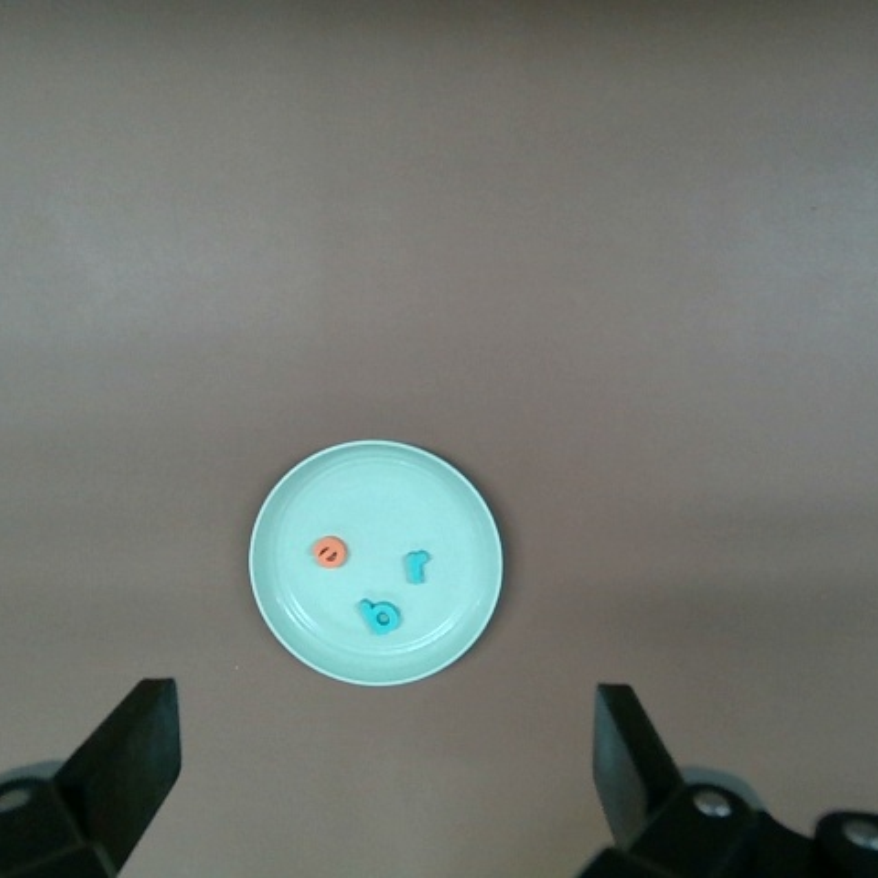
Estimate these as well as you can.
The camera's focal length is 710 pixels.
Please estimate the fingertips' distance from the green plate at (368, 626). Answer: 42.4 cm.
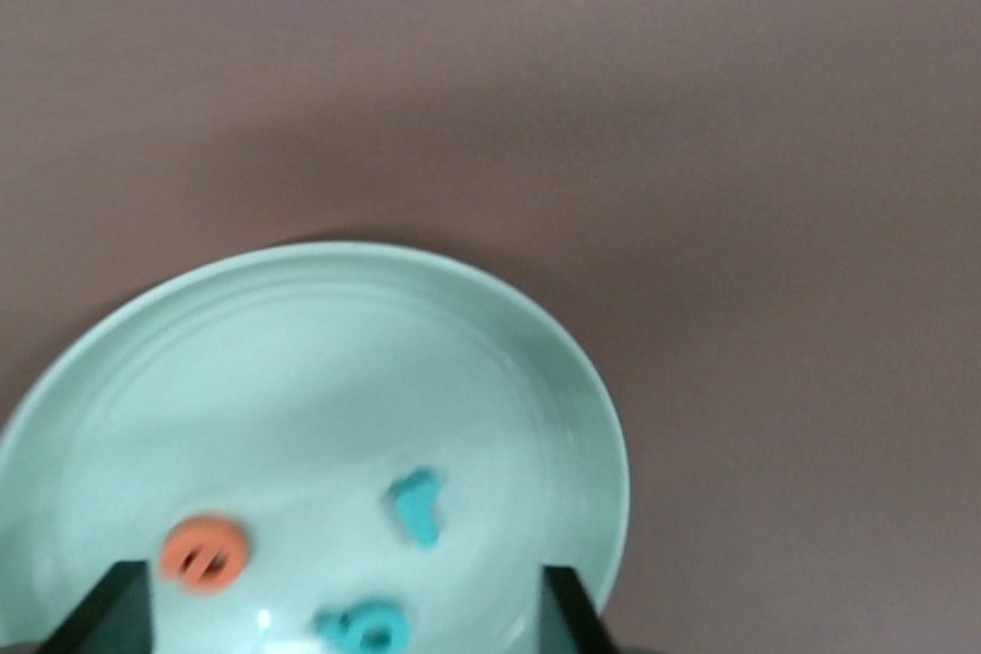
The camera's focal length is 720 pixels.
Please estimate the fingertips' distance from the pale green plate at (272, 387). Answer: 7.4 cm.
